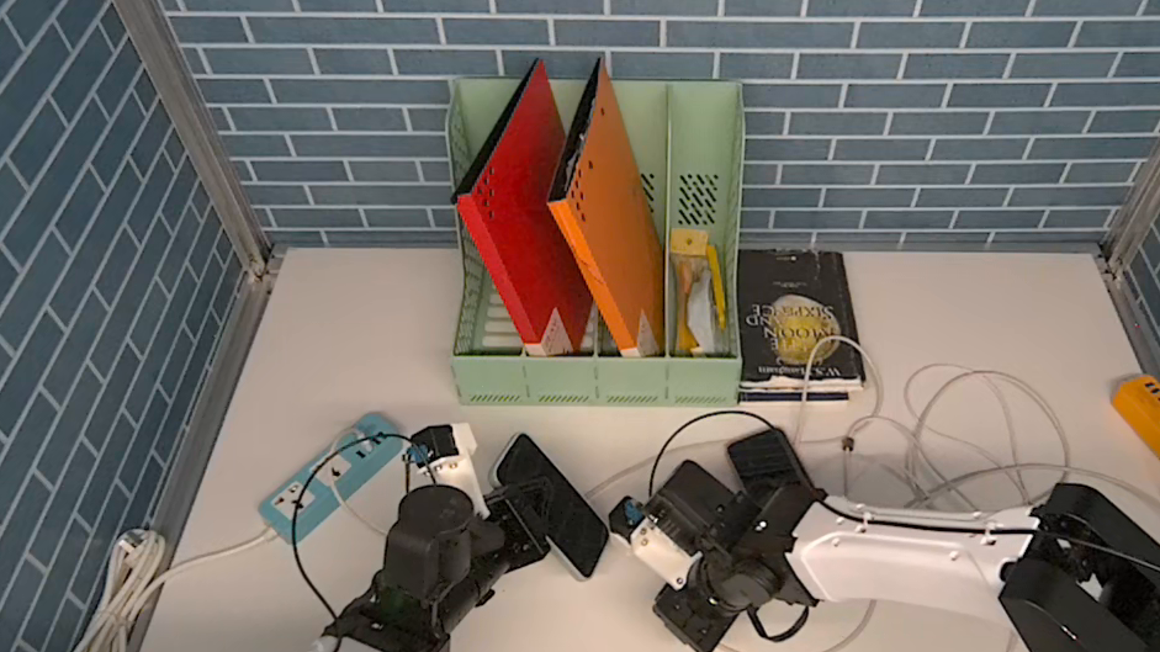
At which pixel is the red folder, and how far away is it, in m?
(503, 196), 0.885 m
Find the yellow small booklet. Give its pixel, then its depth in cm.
(700, 282), 114.1 cm
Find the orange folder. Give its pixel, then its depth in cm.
(598, 202), 96.1 cm
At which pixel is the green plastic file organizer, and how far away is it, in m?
(684, 141), 1.090 m
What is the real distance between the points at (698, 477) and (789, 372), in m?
0.36
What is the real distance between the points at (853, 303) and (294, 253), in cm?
75.5
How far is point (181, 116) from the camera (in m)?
1.08
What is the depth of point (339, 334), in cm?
114.9
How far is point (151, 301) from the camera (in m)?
1.02
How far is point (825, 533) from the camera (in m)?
0.63
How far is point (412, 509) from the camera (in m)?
0.69
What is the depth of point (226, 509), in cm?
98.2
